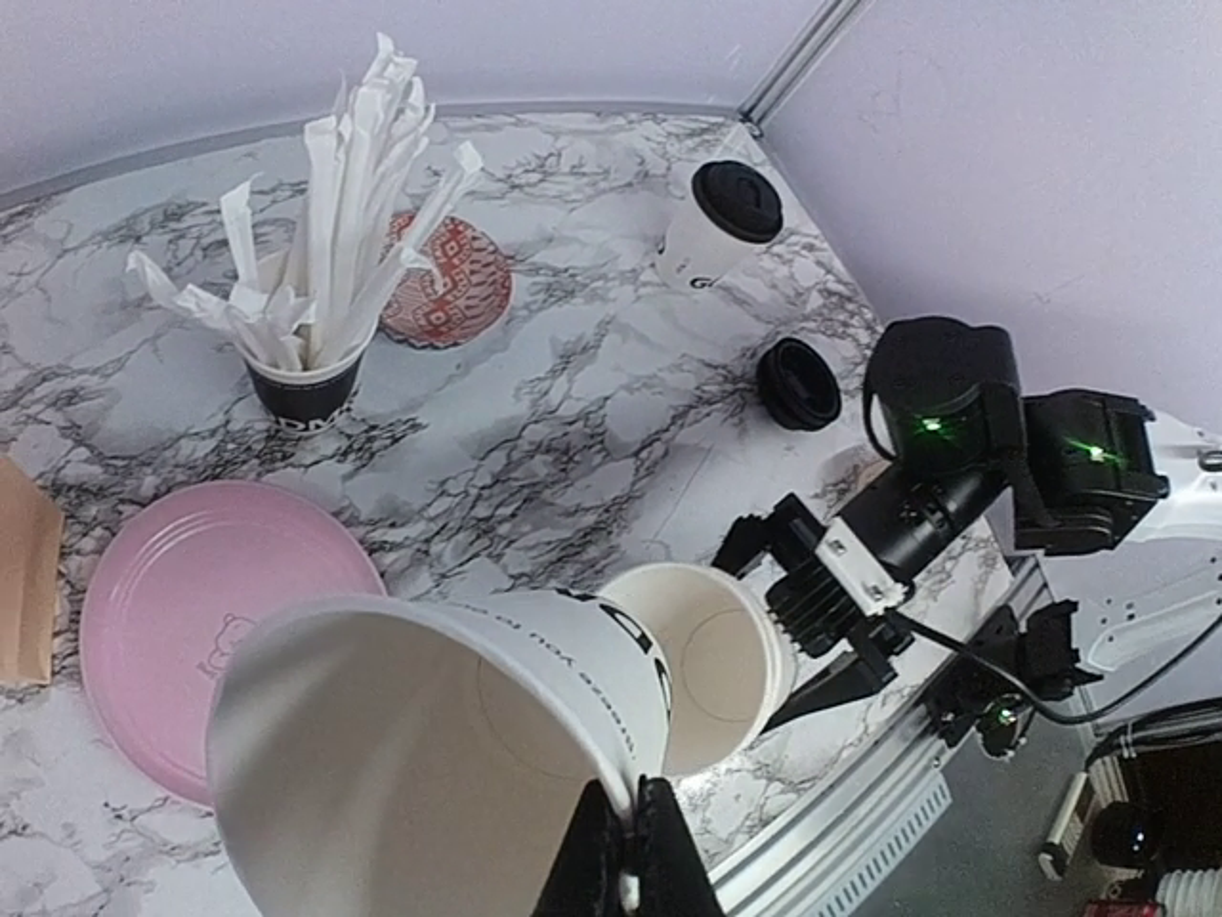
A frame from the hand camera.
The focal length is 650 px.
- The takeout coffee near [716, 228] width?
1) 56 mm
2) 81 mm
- 2
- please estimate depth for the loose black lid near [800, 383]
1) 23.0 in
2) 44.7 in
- 1
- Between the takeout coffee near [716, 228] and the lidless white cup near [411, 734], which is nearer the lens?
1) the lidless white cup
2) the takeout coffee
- 1
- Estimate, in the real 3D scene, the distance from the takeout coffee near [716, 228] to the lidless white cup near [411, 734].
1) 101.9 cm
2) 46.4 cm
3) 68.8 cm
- 2
